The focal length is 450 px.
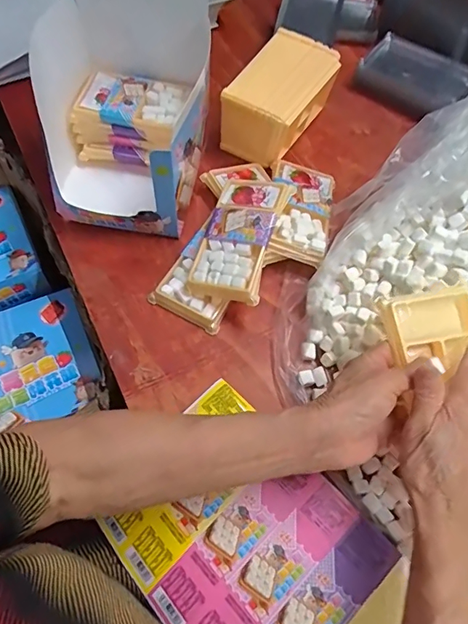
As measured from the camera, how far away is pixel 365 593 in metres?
0.347

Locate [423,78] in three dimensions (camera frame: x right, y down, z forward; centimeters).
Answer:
(26.2, -32.3, 62.7)

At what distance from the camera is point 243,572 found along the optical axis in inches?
14.02

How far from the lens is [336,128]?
582mm

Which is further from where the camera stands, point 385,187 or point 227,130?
point 227,130

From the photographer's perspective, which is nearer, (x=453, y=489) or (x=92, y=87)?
(x=453, y=489)

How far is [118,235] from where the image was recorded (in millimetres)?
509

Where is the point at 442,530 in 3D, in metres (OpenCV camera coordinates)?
(0.131, 0.138, 0.286)

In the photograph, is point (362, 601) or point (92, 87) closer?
point (362, 601)

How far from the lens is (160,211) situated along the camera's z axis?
1.509 ft

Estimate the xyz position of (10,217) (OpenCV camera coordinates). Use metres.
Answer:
(-0.307, -0.130, 0.618)

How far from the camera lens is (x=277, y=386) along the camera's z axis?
0.431m

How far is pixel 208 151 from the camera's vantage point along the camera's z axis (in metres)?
0.565

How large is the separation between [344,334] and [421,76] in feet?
1.401

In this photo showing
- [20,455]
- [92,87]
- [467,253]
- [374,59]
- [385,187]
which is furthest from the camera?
[374,59]

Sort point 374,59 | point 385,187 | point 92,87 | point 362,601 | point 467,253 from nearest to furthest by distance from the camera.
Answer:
point 362,601 → point 467,253 → point 385,187 → point 92,87 → point 374,59

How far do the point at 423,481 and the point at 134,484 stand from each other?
0.195 m

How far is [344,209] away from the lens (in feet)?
1.572

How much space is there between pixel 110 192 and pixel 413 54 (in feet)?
1.510

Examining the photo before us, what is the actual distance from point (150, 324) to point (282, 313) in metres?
0.135

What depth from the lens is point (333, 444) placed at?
30.5 cm

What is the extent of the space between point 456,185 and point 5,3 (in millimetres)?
683

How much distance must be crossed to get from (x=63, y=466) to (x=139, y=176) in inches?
14.43
